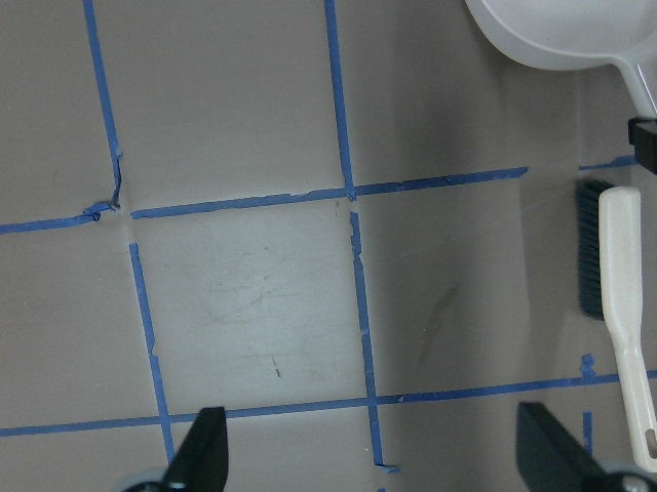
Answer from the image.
The TCP, moving up or down in the tool frame to center on the brush, needs to go 6.3 centimetres up.
Depth-wise, along the approach, the brush lies in front of the fingers by 29.3 centimetres.
The side offset from the fingertips to the brush works out to 24.3 centimetres to the right.
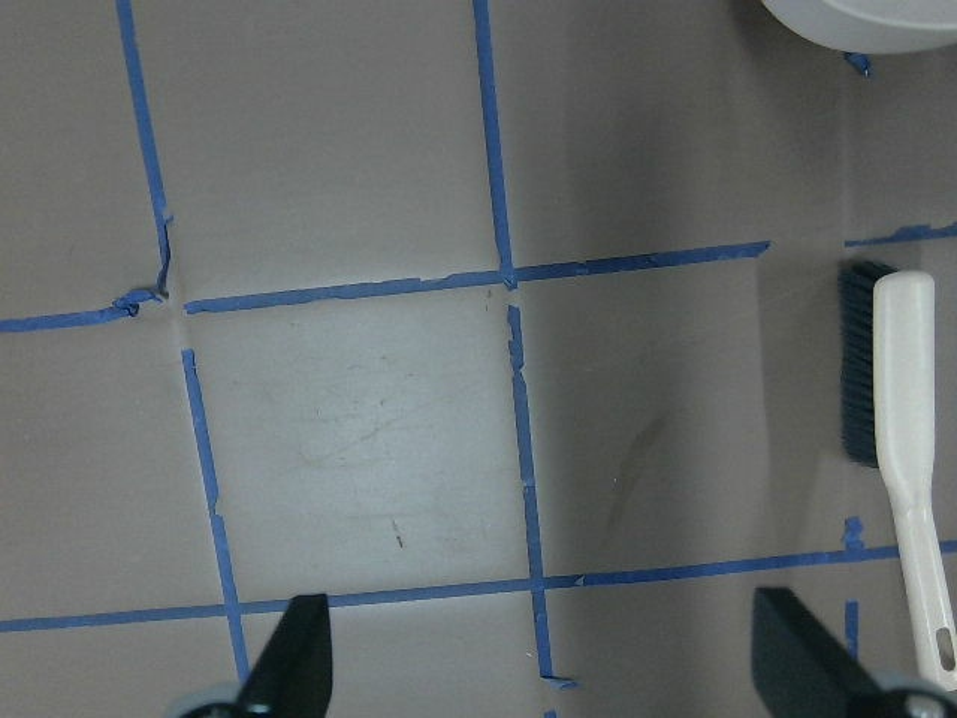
The TCP, moving up or down in the tool frame to center on the brush, needs to go 6.3 centimetres up.
Depth-wise, along the approach, the brush lies in front of the fingers by 29.1 centimetres.
The side offset from the fingertips to the brush works out to 24.2 centimetres to the right.
